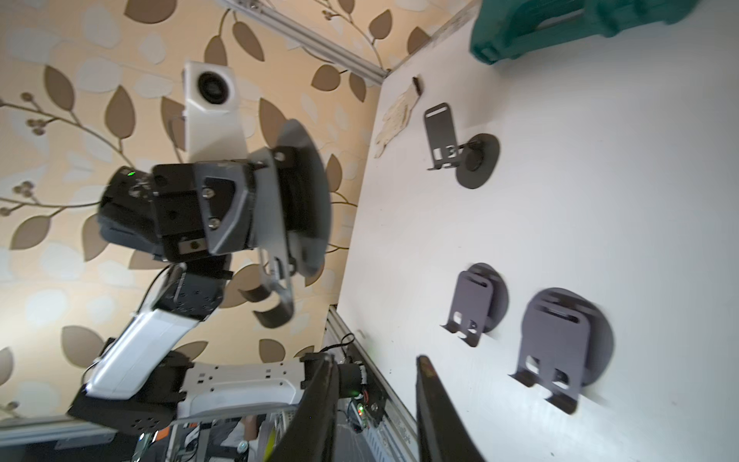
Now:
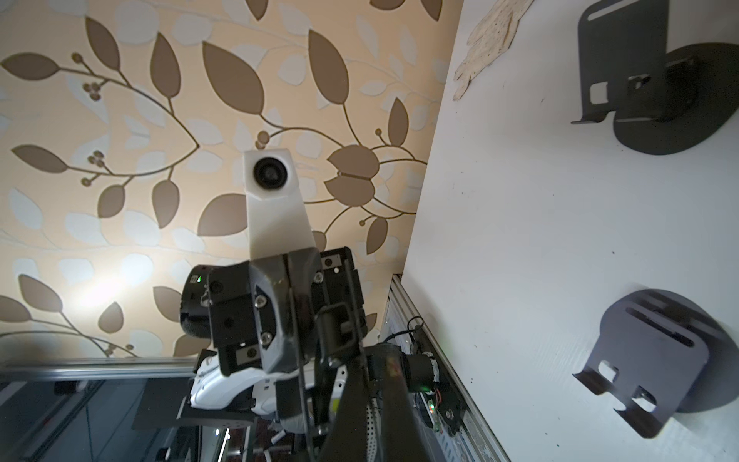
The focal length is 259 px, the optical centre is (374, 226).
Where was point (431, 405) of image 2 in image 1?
[360, 408]
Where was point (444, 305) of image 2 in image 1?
[371, 317]
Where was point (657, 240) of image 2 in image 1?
[475, 236]
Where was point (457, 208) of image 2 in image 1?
[378, 237]
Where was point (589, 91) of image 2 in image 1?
[433, 152]
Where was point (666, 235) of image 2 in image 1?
[477, 232]
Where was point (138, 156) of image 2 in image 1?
[76, 188]
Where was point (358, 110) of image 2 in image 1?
hidden
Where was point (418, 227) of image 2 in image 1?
[349, 260]
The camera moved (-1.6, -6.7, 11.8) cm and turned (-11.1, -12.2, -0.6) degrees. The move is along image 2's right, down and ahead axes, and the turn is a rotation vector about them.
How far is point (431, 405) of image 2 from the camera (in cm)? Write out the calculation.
Match in image 1: (360, 408)
Lens distortion: small, but non-square pixels can throw off triangulation
Depth by eye ≈ 49.5 cm
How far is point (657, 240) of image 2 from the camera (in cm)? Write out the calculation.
Match in image 1: (475, 236)
Lens distortion: small
With the camera's turn undone = (475, 236) rotated by (11.1, 12.2, 0.6) degrees = (547, 185)
Shift in x = 547 - 657 = -110 px
Pixels from centre = 547 - 374 = 173 px
Depth = (focal length * move right - pixels from centre * move ahead) / shift = (259 * (-1.6) - 173 * 11.8) / (-110) = (-414.4 - 2041.4) / (-110) = -2455.8 / (-110) = 22.3 cm
